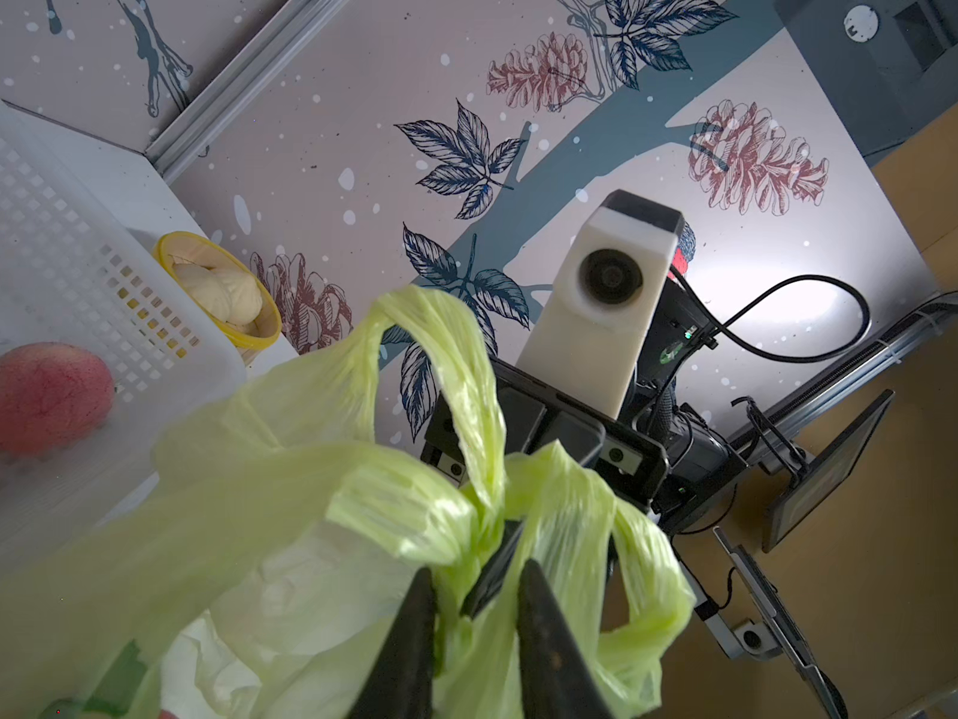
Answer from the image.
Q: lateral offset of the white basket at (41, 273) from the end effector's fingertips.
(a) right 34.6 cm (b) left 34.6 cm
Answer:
b
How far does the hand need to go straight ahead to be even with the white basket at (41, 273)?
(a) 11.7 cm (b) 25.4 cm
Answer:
b
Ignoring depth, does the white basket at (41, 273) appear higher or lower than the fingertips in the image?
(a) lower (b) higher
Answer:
b
